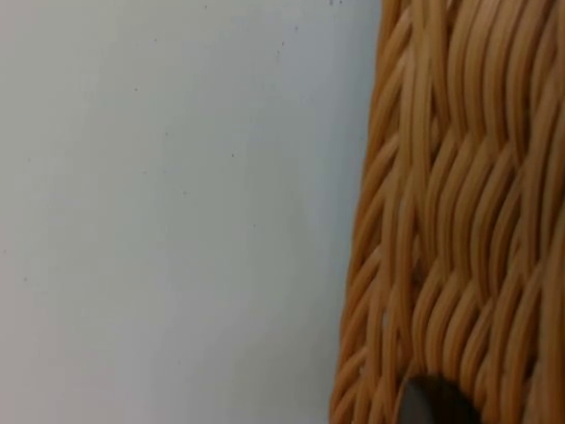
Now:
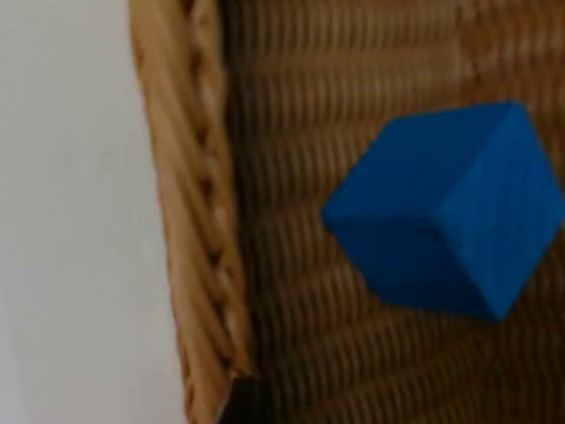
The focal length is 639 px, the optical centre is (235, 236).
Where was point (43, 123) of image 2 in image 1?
out of view
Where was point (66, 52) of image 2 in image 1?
out of view
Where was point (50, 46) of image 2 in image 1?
out of view
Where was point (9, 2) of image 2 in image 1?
out of view
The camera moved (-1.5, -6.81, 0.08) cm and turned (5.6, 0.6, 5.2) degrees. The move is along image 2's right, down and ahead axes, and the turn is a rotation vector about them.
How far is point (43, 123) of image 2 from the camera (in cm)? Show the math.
In image 1: out of view, so can't triangulate
Estimated depth ~ 19.3 cm
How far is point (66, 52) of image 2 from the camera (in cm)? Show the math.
In image 1: out of view, so can't triangulate
Estimated depth ~ 19.5 cm
